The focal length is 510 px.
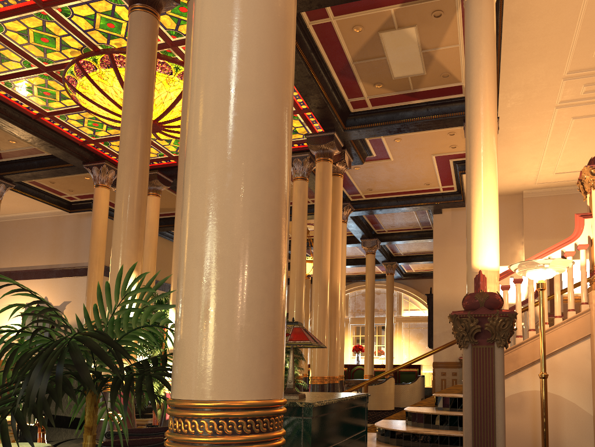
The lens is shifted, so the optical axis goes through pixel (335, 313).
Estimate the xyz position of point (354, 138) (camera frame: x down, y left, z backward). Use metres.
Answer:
(-3.69, -0.30, -10.63)

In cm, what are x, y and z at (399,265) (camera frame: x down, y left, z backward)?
(-234, -297, -2440)

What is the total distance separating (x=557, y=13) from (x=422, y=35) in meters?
1.99

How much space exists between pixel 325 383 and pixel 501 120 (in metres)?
6.60

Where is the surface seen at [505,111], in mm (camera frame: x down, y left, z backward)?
(-4124, -3385, -10320)

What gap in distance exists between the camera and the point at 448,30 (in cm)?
772

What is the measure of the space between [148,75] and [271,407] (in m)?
5.94

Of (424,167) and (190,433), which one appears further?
(424,167)

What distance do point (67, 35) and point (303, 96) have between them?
151 inches

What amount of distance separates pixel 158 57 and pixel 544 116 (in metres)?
7.58

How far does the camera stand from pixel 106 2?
7.16 m

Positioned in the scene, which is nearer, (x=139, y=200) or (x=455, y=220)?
(x=139, y=200)

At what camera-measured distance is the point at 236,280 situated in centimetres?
149

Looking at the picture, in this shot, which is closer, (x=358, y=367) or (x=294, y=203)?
(x=294, y=203)

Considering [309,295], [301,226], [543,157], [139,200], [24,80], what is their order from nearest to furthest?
1. [139,200]
2. [24,80]
3. [301,226]
4. [543,157]
5. [309,295]

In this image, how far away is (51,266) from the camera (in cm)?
1673

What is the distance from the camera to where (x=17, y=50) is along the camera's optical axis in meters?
8.21

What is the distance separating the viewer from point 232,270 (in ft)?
4.88

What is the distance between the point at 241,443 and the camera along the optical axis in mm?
1447

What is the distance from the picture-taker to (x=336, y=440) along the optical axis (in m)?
2.85

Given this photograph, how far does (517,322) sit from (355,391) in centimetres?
1813

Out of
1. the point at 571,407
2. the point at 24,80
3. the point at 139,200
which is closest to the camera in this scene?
the point at 571,407

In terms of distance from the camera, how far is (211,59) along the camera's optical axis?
1.58 meters
